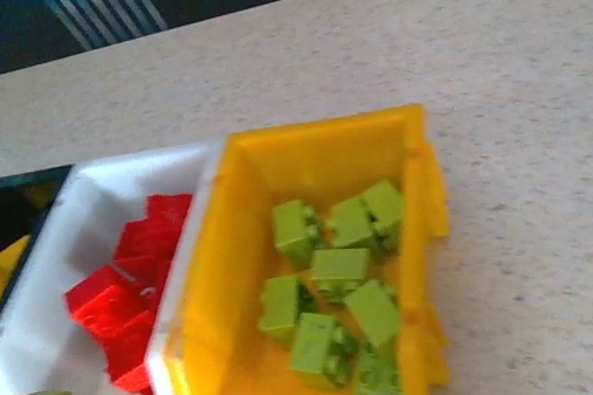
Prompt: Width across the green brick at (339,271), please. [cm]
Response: 3.1 cm

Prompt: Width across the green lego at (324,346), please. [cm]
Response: 3.0 cm

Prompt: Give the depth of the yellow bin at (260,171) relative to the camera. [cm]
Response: 32.8 cm

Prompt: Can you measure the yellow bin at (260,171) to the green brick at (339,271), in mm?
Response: 83 mm

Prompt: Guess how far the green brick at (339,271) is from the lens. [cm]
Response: 29.4 cm

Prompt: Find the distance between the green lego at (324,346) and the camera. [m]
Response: 0.272 m

